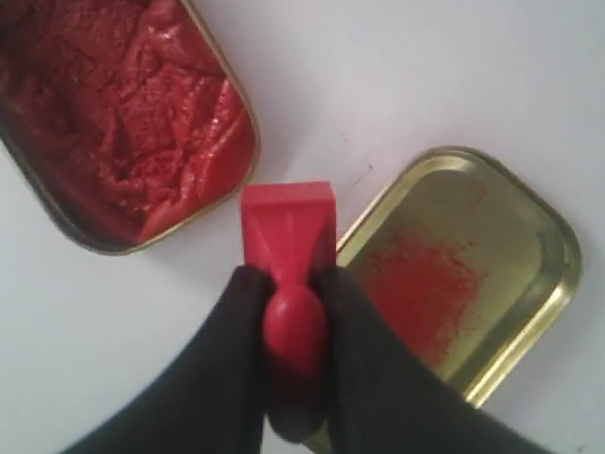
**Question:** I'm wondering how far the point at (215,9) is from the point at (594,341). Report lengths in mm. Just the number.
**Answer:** 207

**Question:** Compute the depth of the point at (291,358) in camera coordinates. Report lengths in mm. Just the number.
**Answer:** 102

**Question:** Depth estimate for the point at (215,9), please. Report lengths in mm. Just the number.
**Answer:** 217

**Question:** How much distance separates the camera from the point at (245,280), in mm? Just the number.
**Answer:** 116

